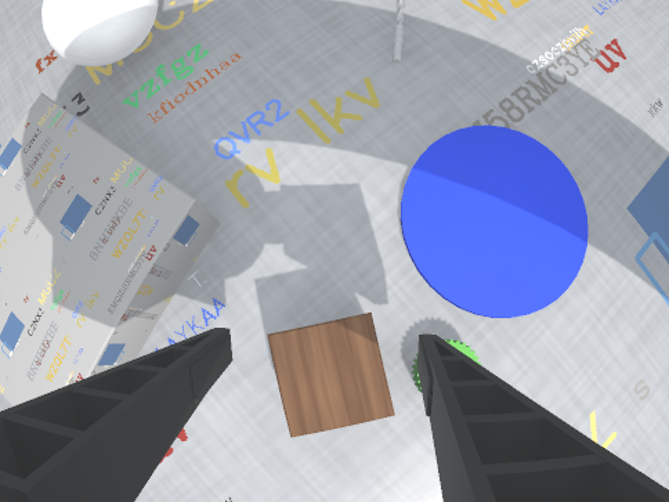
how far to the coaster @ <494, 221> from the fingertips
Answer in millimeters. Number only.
101
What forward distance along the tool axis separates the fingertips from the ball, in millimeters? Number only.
30
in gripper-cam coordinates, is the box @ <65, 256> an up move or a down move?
up
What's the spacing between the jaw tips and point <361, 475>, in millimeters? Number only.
71
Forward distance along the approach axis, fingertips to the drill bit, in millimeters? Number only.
92
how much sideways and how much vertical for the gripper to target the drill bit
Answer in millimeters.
31 right; 142 up
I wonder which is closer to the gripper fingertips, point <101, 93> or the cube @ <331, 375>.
cube @ <331, 375>
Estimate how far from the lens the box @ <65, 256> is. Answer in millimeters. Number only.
151
